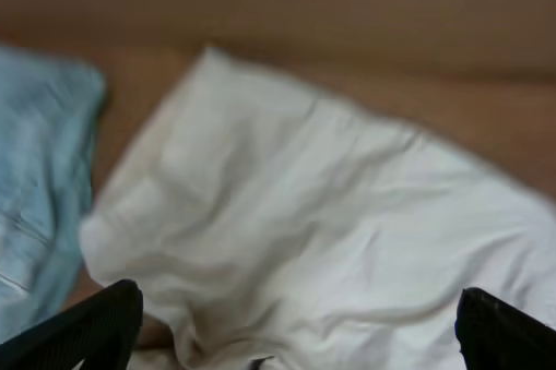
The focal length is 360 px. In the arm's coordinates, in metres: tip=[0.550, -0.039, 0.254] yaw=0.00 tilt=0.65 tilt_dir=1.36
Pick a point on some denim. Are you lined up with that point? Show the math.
Denim: at (27, 96)
Going straight down, the gripper lands at: (259, 255)
Gap right in the picture: about -0.201 m
Gap up in the picture: about 0.132 m
Picture right, in the arm's axes = (cos(yaw), sin(yaw)) = (cos(0.00), sin(0.00)) = (1.000, 0.000)
Picture up, in the arm's axes = (-sin(yaw), cos(yaw)) = (0.000, 1.000)
Move = gap right * picture right + gap up * picture up = -0.201 * (1.000, 0.000) + 0.132 * (0.000, 1.000) = (-0.201, 0.132) m
Target = tip + move = (0.550, -0.039) + (-0.201, 0.132) = (0.349, 0.093) m
Length of the move = sqrt((-0.201)^2 + 0.132^2) = 0.240 m
Lined up (within 0.02 m)? 0.240 >= 0.02, so no
